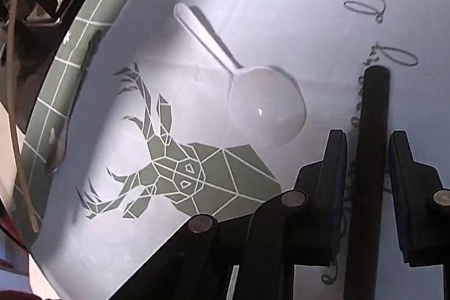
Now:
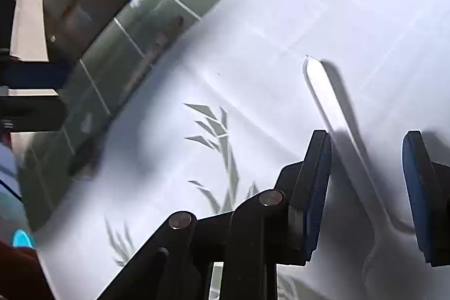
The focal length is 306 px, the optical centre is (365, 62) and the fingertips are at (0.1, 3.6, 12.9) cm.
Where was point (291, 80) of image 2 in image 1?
[172, 23]
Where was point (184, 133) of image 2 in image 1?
[115, 92]
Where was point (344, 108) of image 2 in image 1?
[204, 23]
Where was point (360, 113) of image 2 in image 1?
[214, 22]
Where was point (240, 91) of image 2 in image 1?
[143, 46]
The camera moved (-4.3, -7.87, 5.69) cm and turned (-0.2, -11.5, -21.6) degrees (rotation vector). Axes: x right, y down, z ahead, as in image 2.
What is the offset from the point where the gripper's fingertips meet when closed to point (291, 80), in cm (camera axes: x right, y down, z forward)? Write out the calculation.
Same point in image 1: (172, 23)
Lens distortion: too large to triangulate
Depth ≈ 15.4 cm
Right of the camera = (x − centre x) × depth / focal length = (291 − 365) × 15.4 / 306 = -3.7 cm
Down from the camera = (y − centre y) × depth / focal length = (80 − 62) × 15.4 / 306 = 0.9 cm
Offset = (right, down, depth) − fingertips = (-3.7, 0.9, 15.4) − (0.1, 3.6, 12.9) = (-3.8, -2.7, 2.5) cm
Would closing now pinch that exact spot? no
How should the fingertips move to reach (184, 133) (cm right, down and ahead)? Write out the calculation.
Same point in image 1: (115, 92)
Lens distortion: too large to triangulate
Depth ≈ 14.1 cm
Right of the camera ≈ -9.8 cm
Down from the camera ≈ 3.8 cm
Offset = (right, down, depth) − fingertips = (-9.8, 3.8, 14.1) − (0.1, 3.6, 12.9) = (-9.9, 0.2, 1.2) cm
Would closing now pinch that exact spot? no
